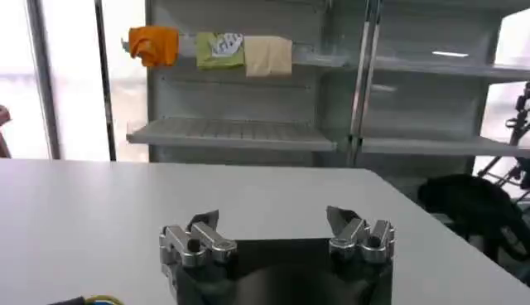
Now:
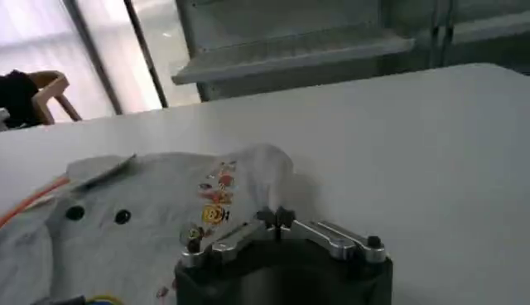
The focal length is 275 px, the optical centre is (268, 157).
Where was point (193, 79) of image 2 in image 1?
[147, 140]
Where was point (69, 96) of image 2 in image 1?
[6, 131]
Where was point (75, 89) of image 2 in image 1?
[17, 126]
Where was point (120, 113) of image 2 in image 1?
[58, 158]
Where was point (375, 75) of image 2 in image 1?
[309, 165]
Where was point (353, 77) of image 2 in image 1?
[290, 164]
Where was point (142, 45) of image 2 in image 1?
[106, 102]
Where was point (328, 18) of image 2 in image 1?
[275, 114]
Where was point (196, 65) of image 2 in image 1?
[153, 129]
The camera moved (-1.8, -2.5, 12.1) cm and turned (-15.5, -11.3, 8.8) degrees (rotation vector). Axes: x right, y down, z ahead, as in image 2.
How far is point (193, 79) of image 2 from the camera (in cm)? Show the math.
In image 1: (147, 140)
Lens distortion: small
Corrected for the turn = (147, 140) rotated by (15.5, 11.3, -8.8) degrees = (197, 81)
Shift in x = 197 − 193 = 4 px, too small to triangulate
Estimated depth ≈ 105.6 cm
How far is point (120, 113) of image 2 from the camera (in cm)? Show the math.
In image 1: (58, 158)
Lens distortion: small
Corrected for the turn = (58, 158) rotated by (15.5, 11.3, -8.8) degrees = (127, 112)
Shift in x = 127 − 120 = 7 px, too small to triangulate
Estimated depth ≈ 184.1 cm
